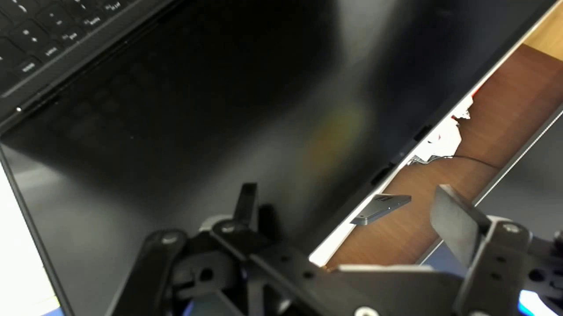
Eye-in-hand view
the point at x=158, y=270 distance from the keys at x=52, y=21 (millimetres):
197
depth of the keys at x=52, y=21 (millimetres):
204
camera range to the black screen at x=211, y=145 (millimetres):
185
